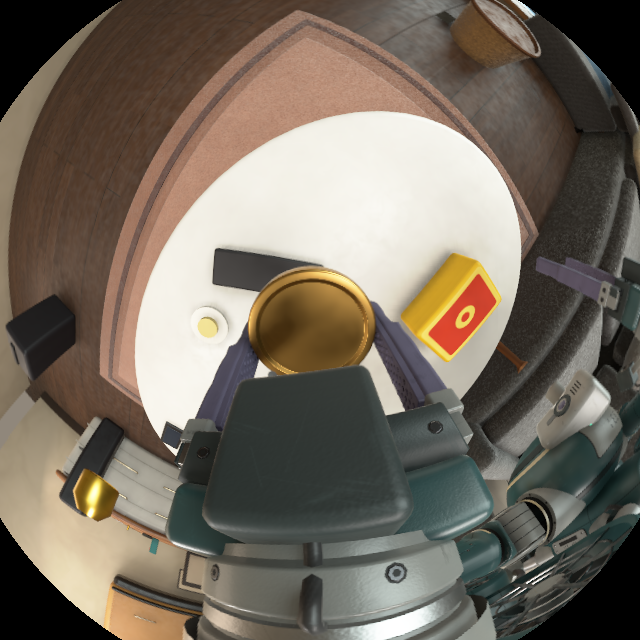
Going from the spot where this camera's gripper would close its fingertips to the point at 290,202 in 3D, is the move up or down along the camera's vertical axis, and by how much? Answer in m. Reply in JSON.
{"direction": "up", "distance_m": 0.196}

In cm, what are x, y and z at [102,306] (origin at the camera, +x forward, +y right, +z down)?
(82.7, -118.1, -7.3)

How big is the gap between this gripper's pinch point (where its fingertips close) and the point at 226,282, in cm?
27.8

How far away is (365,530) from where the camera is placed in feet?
0.07

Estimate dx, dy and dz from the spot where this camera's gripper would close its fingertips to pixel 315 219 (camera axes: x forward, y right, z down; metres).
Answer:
(0.190, -0.002, -0.170)

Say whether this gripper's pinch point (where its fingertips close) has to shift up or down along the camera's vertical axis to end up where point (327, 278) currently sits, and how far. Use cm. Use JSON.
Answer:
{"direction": "up", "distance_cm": 2.1}

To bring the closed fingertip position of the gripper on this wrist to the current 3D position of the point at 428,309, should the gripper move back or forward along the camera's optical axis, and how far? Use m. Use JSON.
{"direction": "forward", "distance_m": 0.202}

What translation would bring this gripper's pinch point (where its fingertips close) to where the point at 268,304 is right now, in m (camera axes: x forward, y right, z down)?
(-0.049, -0.022, -0.008)

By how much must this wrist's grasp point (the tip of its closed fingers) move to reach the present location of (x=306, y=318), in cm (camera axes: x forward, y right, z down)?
(-4.4, -0.2, 0.0)

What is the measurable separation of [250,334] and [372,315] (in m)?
0.07

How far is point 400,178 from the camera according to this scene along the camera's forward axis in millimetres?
330

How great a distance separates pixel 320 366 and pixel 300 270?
0.06 m

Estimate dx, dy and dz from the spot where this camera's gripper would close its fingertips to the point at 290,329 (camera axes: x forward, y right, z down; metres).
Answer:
(-0.041, -0.011, 0.006)

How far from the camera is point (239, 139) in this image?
0.59 metres

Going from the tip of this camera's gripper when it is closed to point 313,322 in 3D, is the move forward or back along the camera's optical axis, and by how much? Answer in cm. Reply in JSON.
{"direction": "back", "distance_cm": 4.2}

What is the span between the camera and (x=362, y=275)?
406 mm

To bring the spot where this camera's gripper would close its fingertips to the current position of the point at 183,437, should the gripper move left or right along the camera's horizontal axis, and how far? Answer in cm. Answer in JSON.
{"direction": "left", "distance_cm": 4.6}

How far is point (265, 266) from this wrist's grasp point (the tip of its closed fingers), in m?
0.24

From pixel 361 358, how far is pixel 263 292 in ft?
0.23

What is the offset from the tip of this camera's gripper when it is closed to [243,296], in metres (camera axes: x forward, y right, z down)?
(0.241, -0.139, -0.044)
